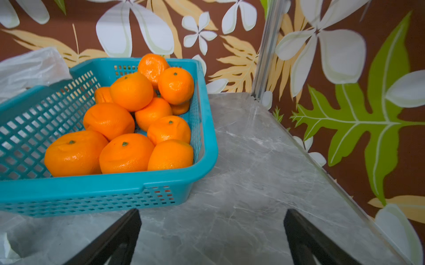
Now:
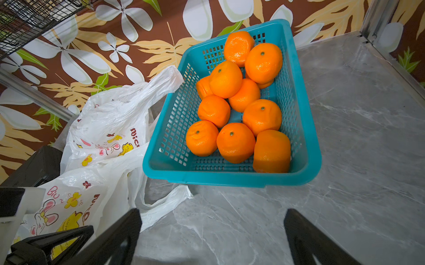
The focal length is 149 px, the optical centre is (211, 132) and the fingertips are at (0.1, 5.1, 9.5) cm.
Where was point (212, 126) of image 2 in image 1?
[100, 138]
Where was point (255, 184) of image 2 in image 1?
[127, 186]
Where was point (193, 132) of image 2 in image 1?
[63, 142]
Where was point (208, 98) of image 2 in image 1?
[105, 105]
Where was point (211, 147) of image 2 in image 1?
[90, 166]
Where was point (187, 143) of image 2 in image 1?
[46, 158]
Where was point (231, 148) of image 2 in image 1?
[119, 163]
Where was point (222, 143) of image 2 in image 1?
[108, 156]
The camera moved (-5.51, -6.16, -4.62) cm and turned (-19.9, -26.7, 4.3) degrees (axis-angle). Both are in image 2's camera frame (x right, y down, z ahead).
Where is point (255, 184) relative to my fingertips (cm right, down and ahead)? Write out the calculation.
In image 1: (127, 186)
Lens distortion: small
Without the rotation = (127, 186) rotated by (19.9, 26.7, -4.3) degrees = (208, 131)
Disparity in y = 131 - 184 = -53 px
Pixels from centre = 131 - 132 = -1 px
Depth = (focal length · move down - pixels from centre · move ahead) / disparity = (149 · (-6.16) - (-1) · (-4.62)) / (-53) = (-917.84 - 4.62) / (-53) = -922.46 / (-53) = 17.4 cm
Right of the camera ≈ 5.1 cm
Down from the camera ≈ 5.7 cm
Offset = (right, down, depth) - fingertips = (5.1, 5.7, 17.4) - (0.1, 5.1, 9.5) = (5.0, 0.6, 7.9) cm
Would the fingertips close on that exact spot? no
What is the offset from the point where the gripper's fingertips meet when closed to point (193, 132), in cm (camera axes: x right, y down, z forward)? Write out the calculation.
In image 1: (63, 142)
Lens distortion: small
Without the rotation = (63, 142) rotated by (19.9, 26.7, -4.3) degrees = (160, 99)
Disparity in x = 160 - 193 = -33 px
Pixels from centre = 160 - 211 = -51 px
Depth = (focal length · move right - pixels from centre · move ahead) / disparity = (149 · (-5.51) - (-51) · (-4.62)) / (-33) = (-820.99 - 235.62) / (-33) = -1056.61 / (-33) = 32.0 cm
Right of the camera = (x - centre x) · depth / focal length = (193 - 211) · 32.0 / 149 = -3.9 cm
Down from the camera = (y - centre y) · depth / focal length = (132 - 132) · 32.0 / 149 = 0.0 cm
Offset = (right, down, depth) - fingertips = (-3.9, 0.0, 32.0) - (0.1, 5.1, 9.5) = (-4.0, -5.1, 22.5) cm
Would the fingertips close on that exact spot? no
